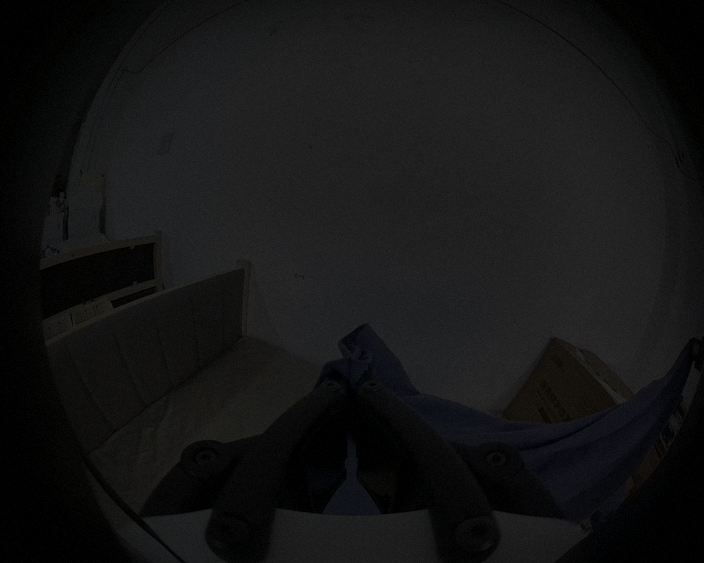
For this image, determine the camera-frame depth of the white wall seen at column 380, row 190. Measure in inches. 28.0
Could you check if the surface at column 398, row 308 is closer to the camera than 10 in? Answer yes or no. No.
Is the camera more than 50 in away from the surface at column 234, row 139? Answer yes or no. No.
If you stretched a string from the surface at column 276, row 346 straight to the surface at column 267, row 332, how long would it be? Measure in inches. 3.4
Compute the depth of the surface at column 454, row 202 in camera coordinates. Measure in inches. 25.9
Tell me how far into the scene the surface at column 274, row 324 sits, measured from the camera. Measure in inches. 37.7
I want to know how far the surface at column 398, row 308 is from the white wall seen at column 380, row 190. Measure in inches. 17.9
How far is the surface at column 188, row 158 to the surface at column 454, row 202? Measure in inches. 57.6
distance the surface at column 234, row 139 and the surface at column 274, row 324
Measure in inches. 38.2
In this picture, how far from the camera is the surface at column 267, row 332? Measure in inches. 38.6
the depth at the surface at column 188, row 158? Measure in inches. 33.8
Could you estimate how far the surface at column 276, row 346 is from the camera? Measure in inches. 38.6
